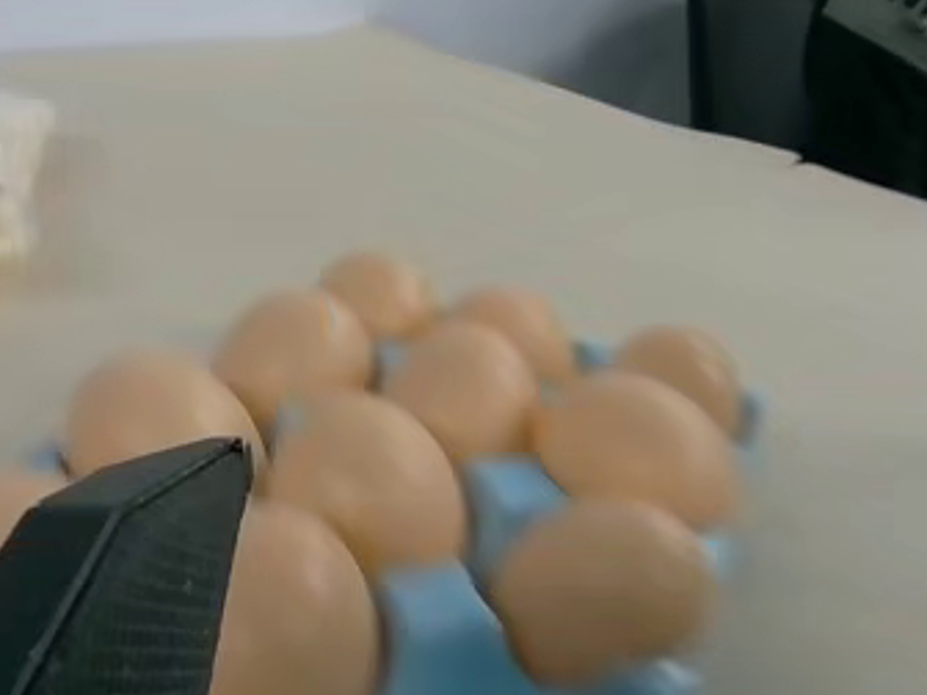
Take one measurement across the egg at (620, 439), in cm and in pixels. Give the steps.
Actual span ≈ 5.0 cm
Opposite edges: (540, 418), (738, 470)
Apparent span = √((738 - 540)² + (470 - 418)²) = 205 px
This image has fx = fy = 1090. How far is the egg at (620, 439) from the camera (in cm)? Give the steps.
Distance = focal length × actual span / apparent span = 1090 × 5.0 / 205 = 26.6 cm
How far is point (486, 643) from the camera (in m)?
0.20
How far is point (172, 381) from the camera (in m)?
0.24
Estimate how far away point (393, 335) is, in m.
0.31
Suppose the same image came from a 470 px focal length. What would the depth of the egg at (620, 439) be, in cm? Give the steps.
Distance = focal length × actual span / apparent span = 470 × 5.0 / 205 = 11.5 cm
